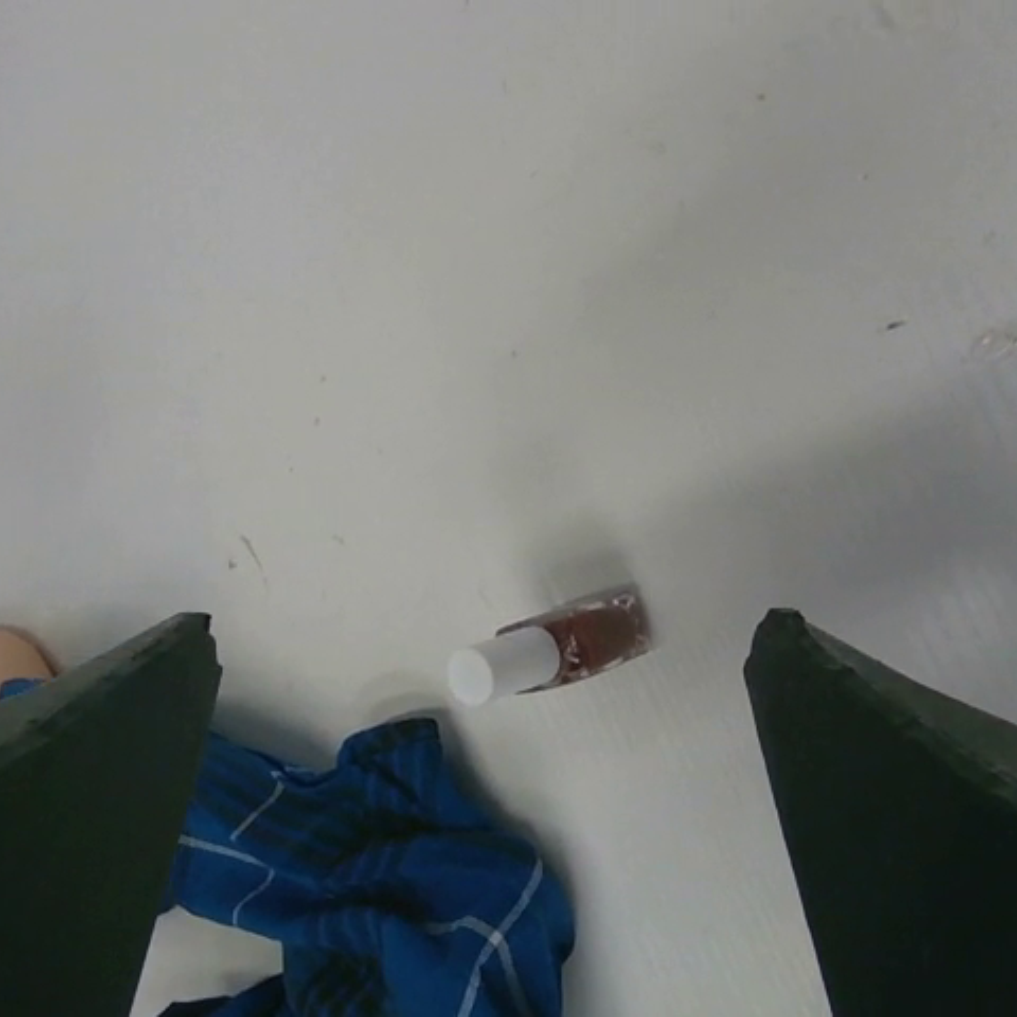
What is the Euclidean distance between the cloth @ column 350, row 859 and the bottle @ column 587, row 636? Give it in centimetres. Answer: 12 cm
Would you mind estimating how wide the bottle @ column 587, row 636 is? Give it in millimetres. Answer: 19 mm
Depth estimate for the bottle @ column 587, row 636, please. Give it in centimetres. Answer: 26 cm
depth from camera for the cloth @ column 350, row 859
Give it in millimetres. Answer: 310 mm
